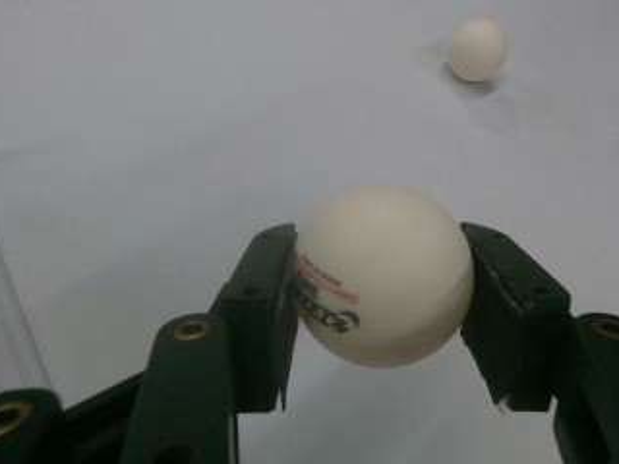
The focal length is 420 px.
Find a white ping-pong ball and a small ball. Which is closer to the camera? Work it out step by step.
White ping-pong ball: pixel (382, 277), depth ≈ 6.8 cm
Small ball: pixel (478, 49), depth ≈ 27.2 cm
Compare the depths: 6.8 < 27.2
Closer: white ping-pong ball
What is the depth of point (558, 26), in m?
0.36
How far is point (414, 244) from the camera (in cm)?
7.0
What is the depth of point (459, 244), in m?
0.08
